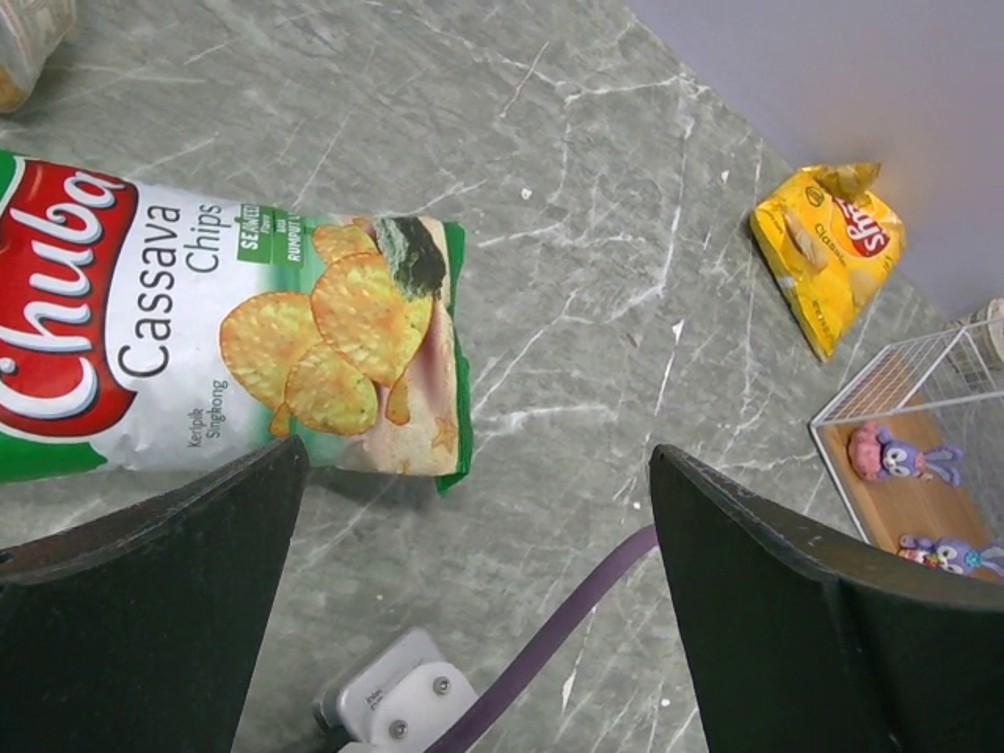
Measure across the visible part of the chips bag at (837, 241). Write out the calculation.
Real size ≈ 15.6 cm
Edge pixels: (800, 171), (868, 300)
Apparent size = sqrt((868 - 800)^2 + (300 - 171)^2) = 146 px
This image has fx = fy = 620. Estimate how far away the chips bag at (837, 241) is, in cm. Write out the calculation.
Distance from the camera = focal length * real size / apparent size = 620 * 15.6 / 146 = 66.2 cm
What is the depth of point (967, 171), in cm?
63.3
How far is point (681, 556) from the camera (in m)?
0.12
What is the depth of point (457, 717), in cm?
20.2
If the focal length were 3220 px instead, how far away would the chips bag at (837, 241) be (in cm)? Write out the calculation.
Distance from the camera = focal length * real size / apparent size = 3220 * 15.6 / 146 = 344.1 cm
